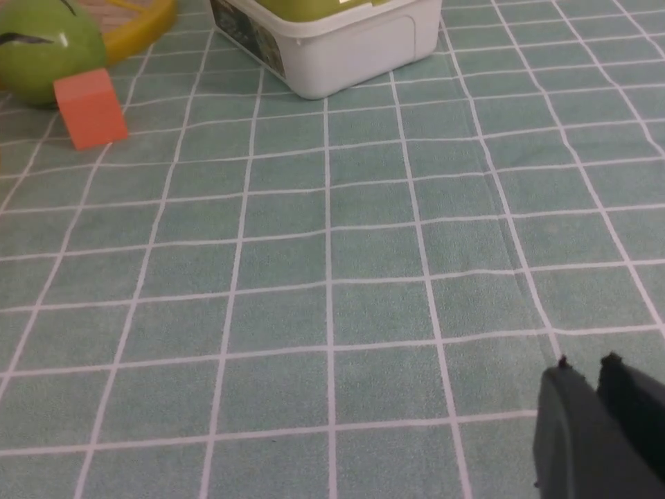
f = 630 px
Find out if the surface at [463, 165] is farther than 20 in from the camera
No.
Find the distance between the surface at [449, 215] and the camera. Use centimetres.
Around 34.4 cm.
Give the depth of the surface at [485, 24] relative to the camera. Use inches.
Around 20.3 in.
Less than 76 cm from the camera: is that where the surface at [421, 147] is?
Yes.
